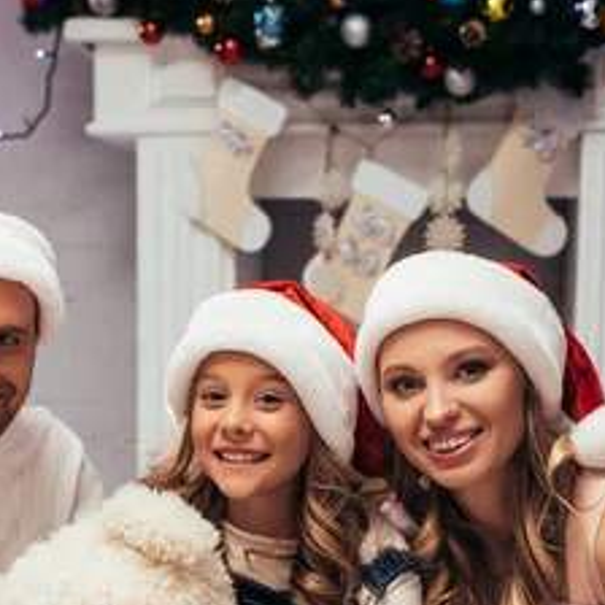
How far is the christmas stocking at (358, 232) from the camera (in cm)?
347.7
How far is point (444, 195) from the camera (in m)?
3.475
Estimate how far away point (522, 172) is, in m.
3.420
